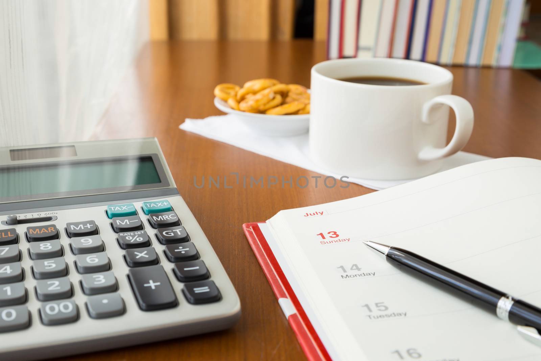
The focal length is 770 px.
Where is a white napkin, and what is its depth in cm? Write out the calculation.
Position in the image: (291, 147)
Edges: (179, 127), (488, 157)
Span in pixels = √((488 - 179)² + (157 - 127)²) = 310 px
Actual span ≈ 20.4 cm
Depth = focal length · actual span / span in pixels = 770 · 20.4 / 310 = 50.7 cm
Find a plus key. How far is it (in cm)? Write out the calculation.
Position in the image: (152, 288)
Edges: (134, 268), (170, 307)
Span in pixels = √((170 - 134)² + (307 - 268)²) = 53 px
Actual span ≈ 2.3 cm
Depth = focal length · actual span / span in pixels = 770 · 2.3 / 53 = 33.4 cm
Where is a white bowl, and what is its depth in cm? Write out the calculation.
Position in the image: (268, 121)
Edges: (214, 104), (307, 129)
Span in pixels = √((307 - 214)² + (129 - 104)²) = 96 px
Actual span ≈ 6.3 cm
Depth = focal length · actual span / span in pixels = 770 · 6.3 / 96 = 50.5 cm
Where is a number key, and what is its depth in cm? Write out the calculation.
Position in the image: (59, 312)
Edges: (39, 314), (78, 310)
Span in pixels = √((78 - 39)² + (314 - 310)²) = 39 px
Actual span ≈ 1.6 cm
Depth = focal length · actual span / span in pixels = 770 · 1.6 / 39 = 31.6 cm
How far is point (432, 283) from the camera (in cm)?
33.4
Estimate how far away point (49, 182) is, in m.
0.39
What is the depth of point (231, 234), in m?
0.39
